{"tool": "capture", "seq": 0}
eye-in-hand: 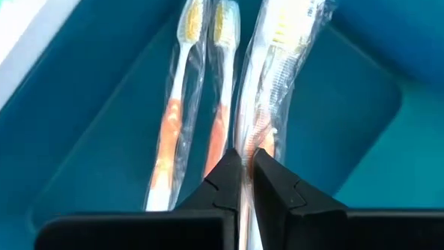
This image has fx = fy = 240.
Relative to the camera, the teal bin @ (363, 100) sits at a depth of 166 mm.
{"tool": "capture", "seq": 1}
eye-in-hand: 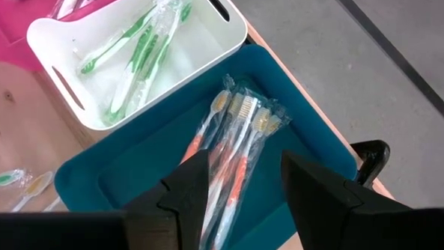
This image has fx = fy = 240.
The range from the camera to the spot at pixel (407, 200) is 1175 mm.
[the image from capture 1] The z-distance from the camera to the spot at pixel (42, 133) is 298 mm.
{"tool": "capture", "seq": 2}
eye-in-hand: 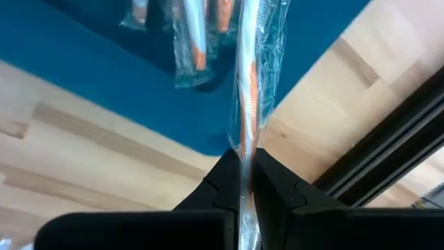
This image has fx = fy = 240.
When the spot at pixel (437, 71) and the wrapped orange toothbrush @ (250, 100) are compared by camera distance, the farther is the spot at pixel (437, 71).
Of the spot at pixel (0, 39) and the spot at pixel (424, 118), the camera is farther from the spot at pixel (424, 118).
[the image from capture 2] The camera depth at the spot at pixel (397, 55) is 211 mm.
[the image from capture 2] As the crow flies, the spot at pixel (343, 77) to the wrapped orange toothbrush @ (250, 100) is 160 mm.
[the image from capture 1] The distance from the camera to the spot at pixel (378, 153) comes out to 294 mm.
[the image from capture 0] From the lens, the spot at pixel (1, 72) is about 87 mm away.
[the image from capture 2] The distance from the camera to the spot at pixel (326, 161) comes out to 272 mm.
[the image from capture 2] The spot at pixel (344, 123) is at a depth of 245 mm.
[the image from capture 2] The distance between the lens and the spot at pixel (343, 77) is 216 mm.
